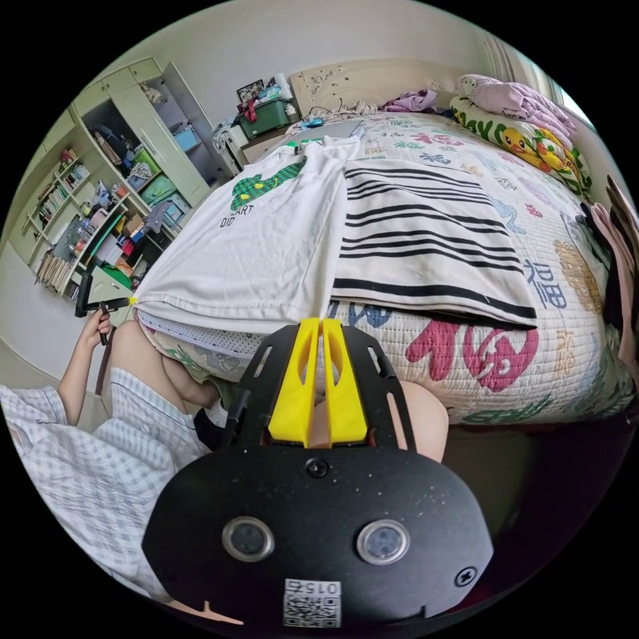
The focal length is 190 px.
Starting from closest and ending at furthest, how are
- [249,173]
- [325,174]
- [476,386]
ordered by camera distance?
[476,386] < [325,174] < [249,173]

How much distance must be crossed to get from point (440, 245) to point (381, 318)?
0.468ft

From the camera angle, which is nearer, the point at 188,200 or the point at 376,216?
the point at 376,216

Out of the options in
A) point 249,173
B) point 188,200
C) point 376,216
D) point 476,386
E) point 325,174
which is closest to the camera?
point 476,386

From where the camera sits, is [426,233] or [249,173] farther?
[249,173]

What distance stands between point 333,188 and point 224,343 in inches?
15.62

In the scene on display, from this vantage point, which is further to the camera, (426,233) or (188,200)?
(188,200)

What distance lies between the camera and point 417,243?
236mm

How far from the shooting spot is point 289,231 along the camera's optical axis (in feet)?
1.068

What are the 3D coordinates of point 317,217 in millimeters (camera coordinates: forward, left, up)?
(326, -3, 205)

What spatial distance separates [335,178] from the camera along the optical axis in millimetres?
387

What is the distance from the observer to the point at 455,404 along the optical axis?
207 mm

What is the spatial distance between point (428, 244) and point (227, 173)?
380.1cm

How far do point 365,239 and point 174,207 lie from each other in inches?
124.40

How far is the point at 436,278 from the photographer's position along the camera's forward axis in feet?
0.674

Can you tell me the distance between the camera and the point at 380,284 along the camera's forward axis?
23.5 cm

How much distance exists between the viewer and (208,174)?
230.1 cm

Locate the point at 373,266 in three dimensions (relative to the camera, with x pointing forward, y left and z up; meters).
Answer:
(0.251, -0.081, 0.082)

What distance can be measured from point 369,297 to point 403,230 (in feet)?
0.437

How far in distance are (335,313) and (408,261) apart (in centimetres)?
12.5

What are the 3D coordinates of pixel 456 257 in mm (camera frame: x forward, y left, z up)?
(209, -197, 93)

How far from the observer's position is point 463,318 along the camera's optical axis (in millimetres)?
194

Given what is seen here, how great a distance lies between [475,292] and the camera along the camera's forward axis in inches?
7.16
